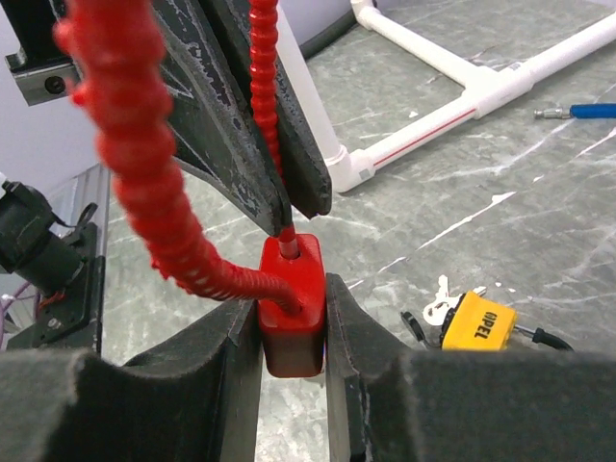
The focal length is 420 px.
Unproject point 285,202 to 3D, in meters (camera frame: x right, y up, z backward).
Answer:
(-0.005, 0.006, -0.095)

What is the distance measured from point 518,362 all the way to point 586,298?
31.1 cm

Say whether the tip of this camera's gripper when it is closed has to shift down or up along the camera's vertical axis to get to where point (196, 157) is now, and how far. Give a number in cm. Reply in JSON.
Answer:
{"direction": "up", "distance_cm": 3.9}

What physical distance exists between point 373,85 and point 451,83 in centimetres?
11.4

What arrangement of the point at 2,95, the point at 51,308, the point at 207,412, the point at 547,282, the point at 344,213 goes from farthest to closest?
the point at 2,95, the point at 51,308, the point at 344,213, the point at 547,282, the point at 207,412

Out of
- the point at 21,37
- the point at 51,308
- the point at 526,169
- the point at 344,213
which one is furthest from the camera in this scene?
the point at 51,308

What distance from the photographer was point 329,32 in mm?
729

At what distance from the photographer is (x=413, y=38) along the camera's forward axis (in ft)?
1.877

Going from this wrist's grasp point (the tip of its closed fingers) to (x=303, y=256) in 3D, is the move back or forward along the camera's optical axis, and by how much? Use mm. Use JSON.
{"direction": "back", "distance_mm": 25}

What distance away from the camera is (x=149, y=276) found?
496 millimetres

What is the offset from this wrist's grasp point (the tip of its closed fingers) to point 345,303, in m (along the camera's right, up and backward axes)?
(0.014, -0.001, 0.039)

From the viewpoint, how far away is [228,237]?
0.485m

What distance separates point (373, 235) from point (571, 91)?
25.7 cm

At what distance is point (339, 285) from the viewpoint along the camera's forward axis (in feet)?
0.416

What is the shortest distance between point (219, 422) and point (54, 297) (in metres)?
0.540

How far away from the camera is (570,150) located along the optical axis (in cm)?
37.5

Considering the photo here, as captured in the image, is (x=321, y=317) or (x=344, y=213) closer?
(x=321, y=317)

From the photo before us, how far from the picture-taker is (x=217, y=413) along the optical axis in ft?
0.234

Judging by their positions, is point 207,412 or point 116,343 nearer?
point 207,412

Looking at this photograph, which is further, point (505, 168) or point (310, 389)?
point (505, 168)

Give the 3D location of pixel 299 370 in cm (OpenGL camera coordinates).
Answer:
(-0.2, -4.1, -12.4)

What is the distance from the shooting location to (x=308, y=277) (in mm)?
119

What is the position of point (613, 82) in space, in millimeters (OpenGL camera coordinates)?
(306, 149, -410)

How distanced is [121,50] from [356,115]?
530 millimetres

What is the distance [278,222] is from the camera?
9.8 centimetres

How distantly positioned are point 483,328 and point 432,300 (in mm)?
62

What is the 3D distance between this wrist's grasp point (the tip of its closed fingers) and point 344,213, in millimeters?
293
